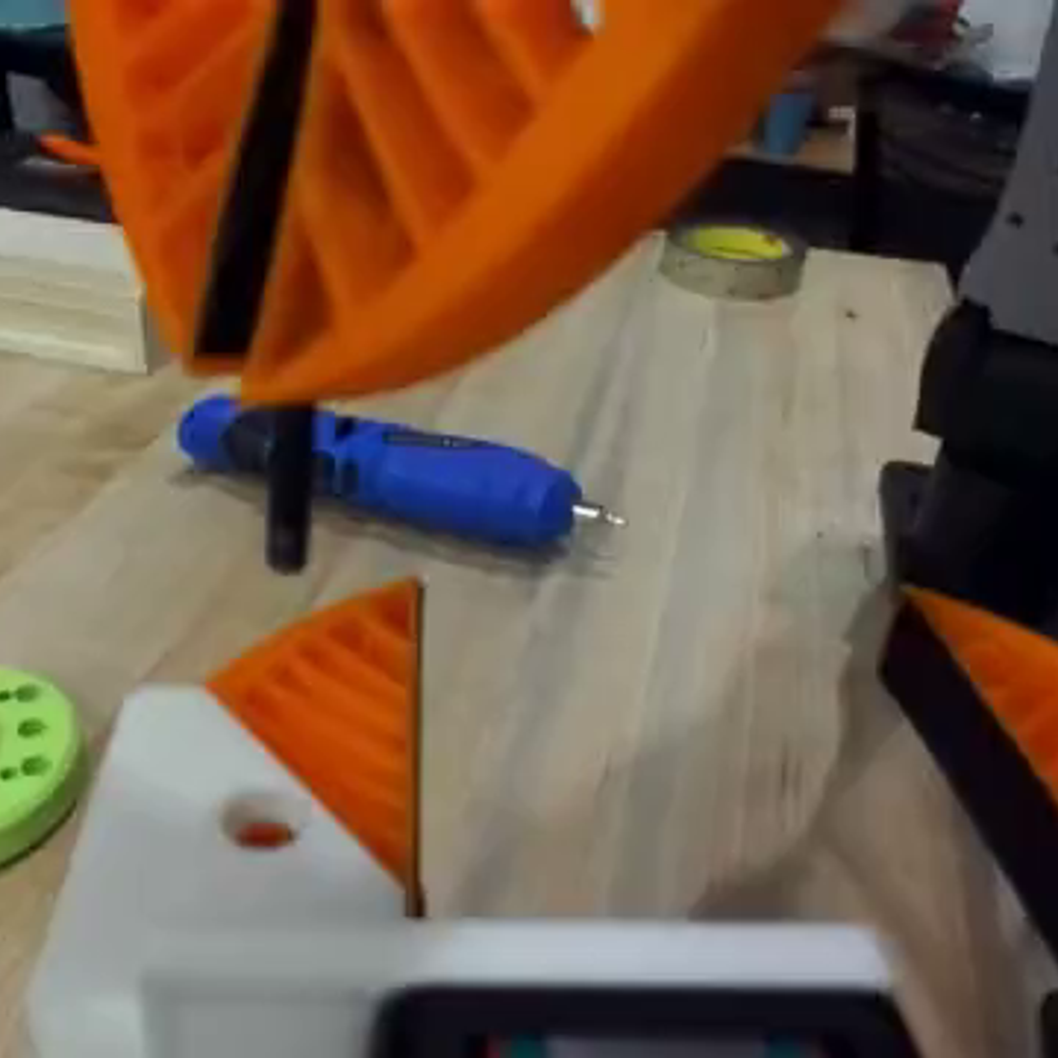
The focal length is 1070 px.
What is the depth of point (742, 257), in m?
0.800
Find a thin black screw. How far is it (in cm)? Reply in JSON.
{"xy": [289, 483], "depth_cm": 12.0}
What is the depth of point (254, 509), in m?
0.528
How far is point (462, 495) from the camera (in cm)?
48.7
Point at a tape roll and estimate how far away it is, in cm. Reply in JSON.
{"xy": [733, 263], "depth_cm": 79.2}
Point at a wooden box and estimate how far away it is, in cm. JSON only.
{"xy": [24, 286], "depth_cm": 66.6}
